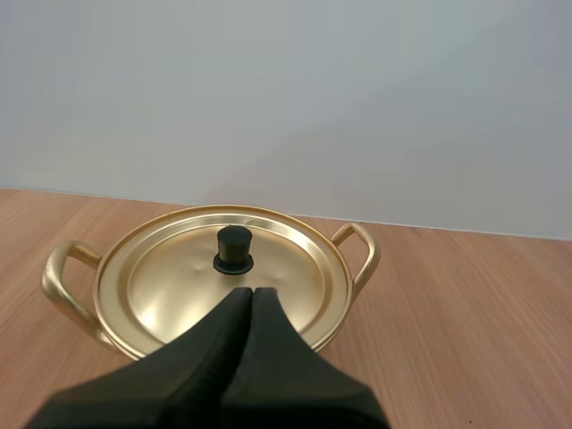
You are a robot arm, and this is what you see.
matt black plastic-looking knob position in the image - (234, 249)
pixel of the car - Not in view.
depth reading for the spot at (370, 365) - 26.8 centimetres.
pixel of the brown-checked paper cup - Not found.
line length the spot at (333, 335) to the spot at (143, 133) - 31.6 centimetres.
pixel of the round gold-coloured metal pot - (54, 279)
